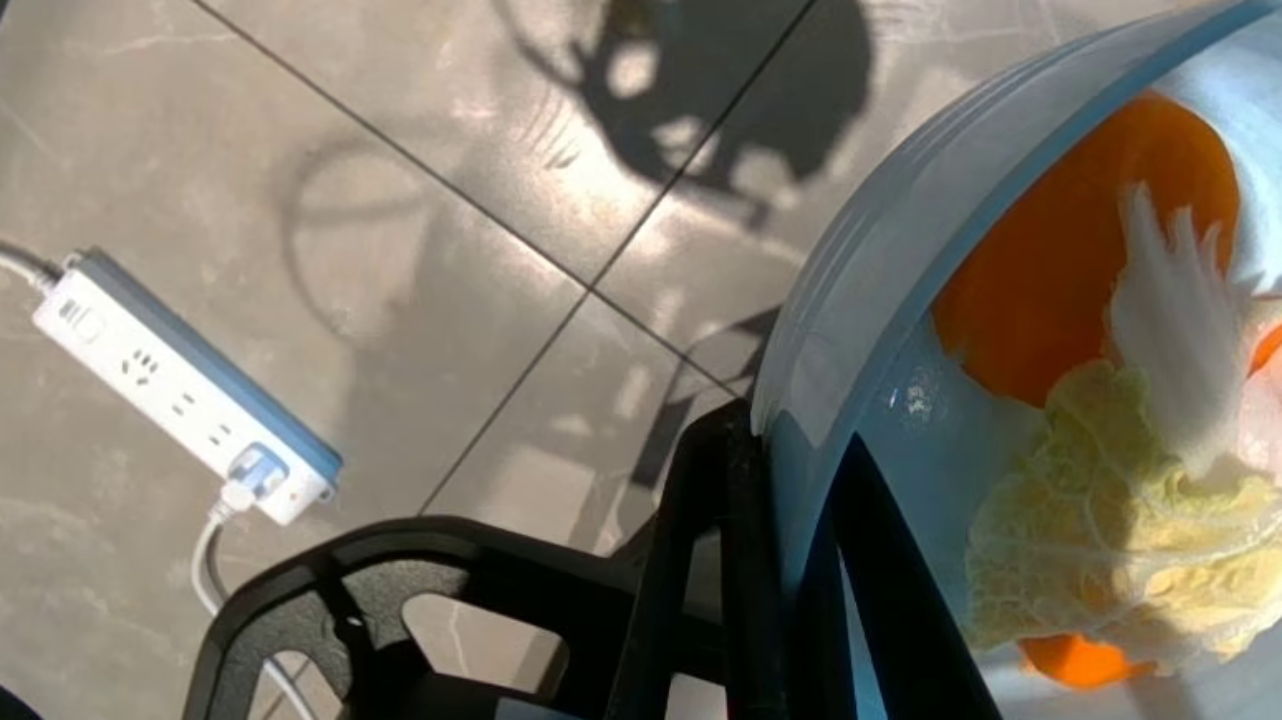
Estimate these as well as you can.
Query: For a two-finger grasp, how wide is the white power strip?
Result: It measures about 6.1 cm.
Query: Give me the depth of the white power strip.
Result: Roughly 67.7 cm.
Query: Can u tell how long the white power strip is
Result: It measures roughly 21.0 cm.
